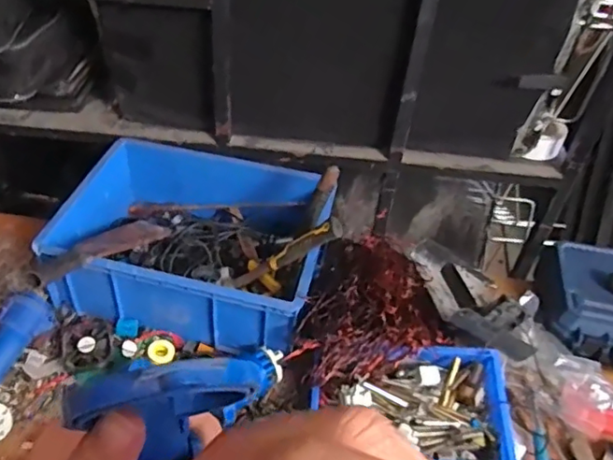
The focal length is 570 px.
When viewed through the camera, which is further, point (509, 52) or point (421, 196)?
point (421, 196)

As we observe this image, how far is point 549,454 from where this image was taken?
0.975 metres

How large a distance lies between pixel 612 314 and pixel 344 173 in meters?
0.744

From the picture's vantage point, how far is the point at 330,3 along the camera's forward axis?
1.300m

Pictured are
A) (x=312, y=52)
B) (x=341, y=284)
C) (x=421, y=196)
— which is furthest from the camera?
(x=421, y=196)

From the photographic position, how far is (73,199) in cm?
105.3

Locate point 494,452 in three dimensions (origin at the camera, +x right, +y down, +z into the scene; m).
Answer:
(0.289, 0.341, 0.889)

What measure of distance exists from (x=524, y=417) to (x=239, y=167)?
761 millimetres

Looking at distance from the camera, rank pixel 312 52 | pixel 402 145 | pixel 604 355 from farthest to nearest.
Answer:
pixel 312 52 → pixel 402 145 → pixel 604 355

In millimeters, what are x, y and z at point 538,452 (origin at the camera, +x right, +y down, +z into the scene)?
(377, 362, 943)

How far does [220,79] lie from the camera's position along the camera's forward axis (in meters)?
1.127

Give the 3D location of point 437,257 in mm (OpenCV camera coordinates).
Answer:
(261, 55, 1149)

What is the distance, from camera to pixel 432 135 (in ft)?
4.115

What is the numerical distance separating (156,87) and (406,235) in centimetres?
81.1

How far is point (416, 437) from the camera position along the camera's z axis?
0.894m

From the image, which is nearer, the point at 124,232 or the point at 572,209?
the point at 124,232

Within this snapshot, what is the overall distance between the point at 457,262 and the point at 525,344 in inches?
7.62

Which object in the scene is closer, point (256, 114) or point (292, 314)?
point (292, 314)

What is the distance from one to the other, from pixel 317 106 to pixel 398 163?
0.311 metres

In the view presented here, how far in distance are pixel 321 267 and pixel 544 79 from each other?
58.2 cm

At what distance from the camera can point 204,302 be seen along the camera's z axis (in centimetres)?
97.5

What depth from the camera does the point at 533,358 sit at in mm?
1077

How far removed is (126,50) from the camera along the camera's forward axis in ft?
3.769
